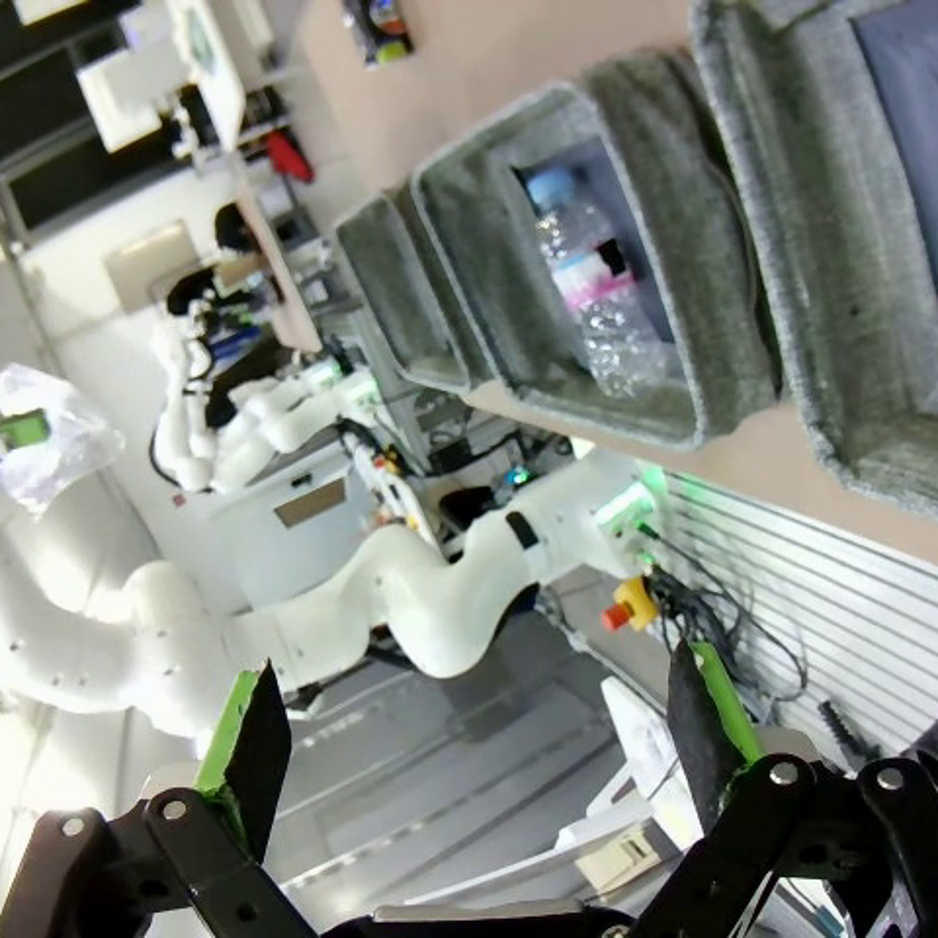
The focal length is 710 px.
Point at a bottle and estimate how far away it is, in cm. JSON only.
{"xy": [620, 346], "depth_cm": 48.3}
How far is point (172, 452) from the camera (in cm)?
217.2
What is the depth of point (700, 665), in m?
0.124
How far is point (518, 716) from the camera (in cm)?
419.3
